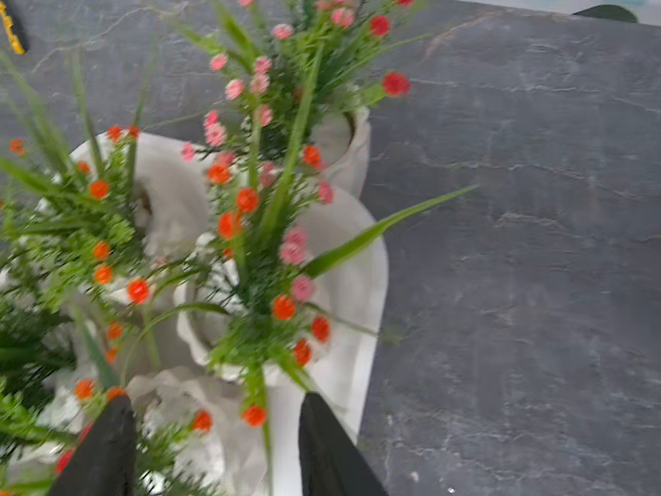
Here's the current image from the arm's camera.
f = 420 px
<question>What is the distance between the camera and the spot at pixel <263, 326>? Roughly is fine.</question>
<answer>18cm</answer>
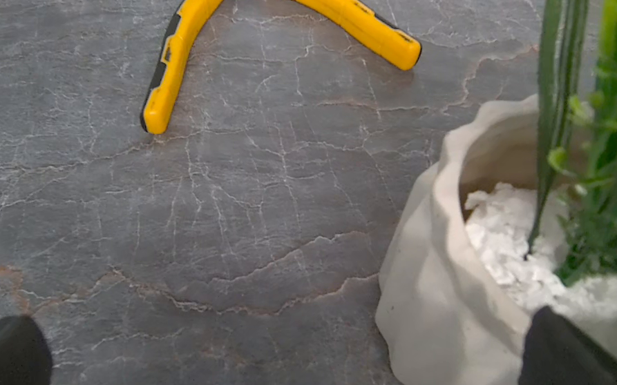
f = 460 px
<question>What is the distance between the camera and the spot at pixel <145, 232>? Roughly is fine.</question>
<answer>23cm</answer>
